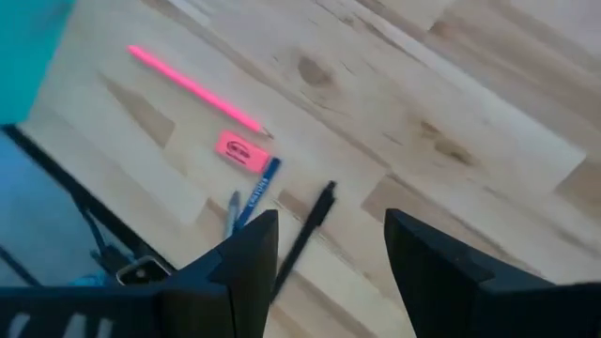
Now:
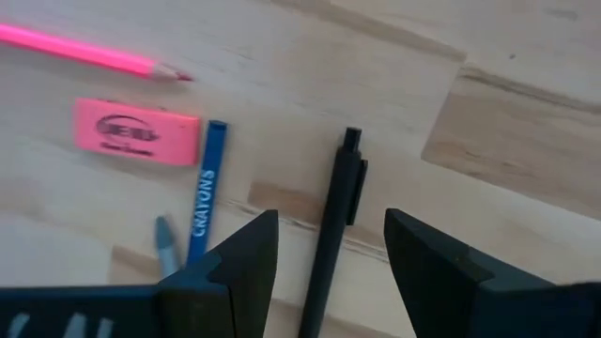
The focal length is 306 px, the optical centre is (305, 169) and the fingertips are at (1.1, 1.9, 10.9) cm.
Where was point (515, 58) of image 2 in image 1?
[412, 175]
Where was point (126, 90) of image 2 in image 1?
[245, 133]
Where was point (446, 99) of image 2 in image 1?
[378, 183]
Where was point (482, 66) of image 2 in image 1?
[397, 174]
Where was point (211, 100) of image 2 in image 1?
[277, 149]
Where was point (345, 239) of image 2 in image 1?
[314, 232]
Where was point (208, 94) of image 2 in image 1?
[277, 146]
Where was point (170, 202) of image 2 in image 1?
[243, 186]
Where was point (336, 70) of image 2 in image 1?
[333, 154]
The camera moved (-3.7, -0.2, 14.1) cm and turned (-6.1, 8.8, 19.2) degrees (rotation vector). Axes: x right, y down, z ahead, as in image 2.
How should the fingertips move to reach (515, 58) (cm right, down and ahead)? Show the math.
In image 1: (412, 175)
Lens distortion: small
With the camera's turn undone = (412, 175) rotated by (6.1, -8.8, -19.2) degrees = (354, 116)
Parallax in x = 354 - 515 = -161 px
Pixels from centre = 354 - 305 = 49 px
Depth = (focal length × move right - pixels from centre × move ahead) / parallax = (306 × (-3.7) - 49 × 14.1) / (-161) = (-1132.2 - 690.9) / (-161) = -1823.1 / (-161) = 11.3 cm
Right of the camera = (x - centre x) × depth / focal length = (515 - 305) × 11.3 / 306 = 7.8 cm
Down from the camera = (y - centre y) × depth / focal length = (58 - 169) × 11.3 / 306 = -4.1 cm
Offset = (right, down, depth) - fingertips = (7.8, -4.1, 11.3) - (1.1, 1.9, 10.9) = (6.7, -6.0, 0.4) cm
Would closing now pinch that exact spot? no
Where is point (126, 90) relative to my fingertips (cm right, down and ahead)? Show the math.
In image 1: (245, 133)
Lens distortion: small
With the camera's turn undone = (245, 133) rotated by (6.1, -8.8, -19.2) degrees = (179, 129)
Parallax in x = 179 - 126 = 53 px
Pixels from centre = 179 - 305 = -126 px
Depth = (focal length × move right - pixels from centre × move ahead) / parallax = (306 × (-3.7) - (-126) × 14.1) / 53 = (-1132.2 - (-1776.6)) / 53 = 644.4 / 53 = 12.2 cm
Right of the camera = (x - centre x) × depth / focal length = (126 - 305) × 12.2 / 306 = -7.1 cm
Down from the camera = (y - centre y) × depth / focal length = (90 - 169) × 12.2 / 306 = -3.1 cm
Offset = (right, down, depth) - fingertips = (-7.1, -3.1, 12.2) - (1.1, 1.9, 10.9) = (-8.2, -5.0, 1.3) cm
Would closing now pinch that exact spot? no
